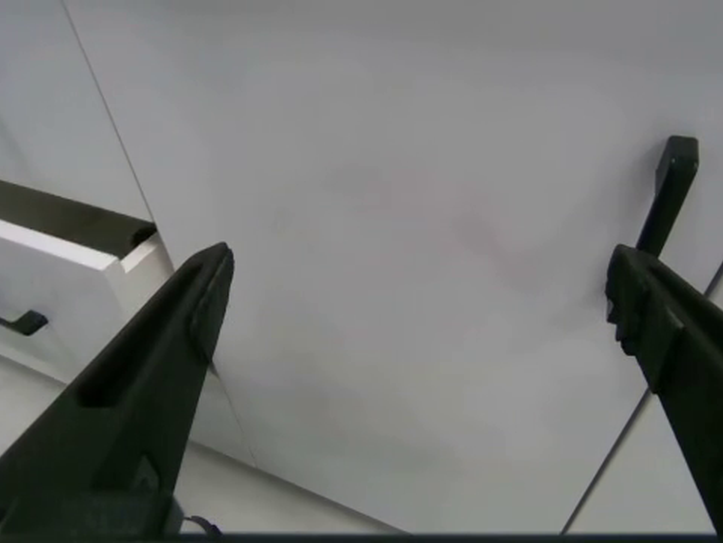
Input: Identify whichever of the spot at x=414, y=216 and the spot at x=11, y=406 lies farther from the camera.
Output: The spot at x=11, y=406
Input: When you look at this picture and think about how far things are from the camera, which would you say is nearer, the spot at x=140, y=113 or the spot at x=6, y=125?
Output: The spot at x=140, y=113
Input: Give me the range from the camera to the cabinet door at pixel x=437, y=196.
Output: Roughly 0.276 m
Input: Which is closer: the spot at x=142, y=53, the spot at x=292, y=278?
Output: The spot at x=142, y=53
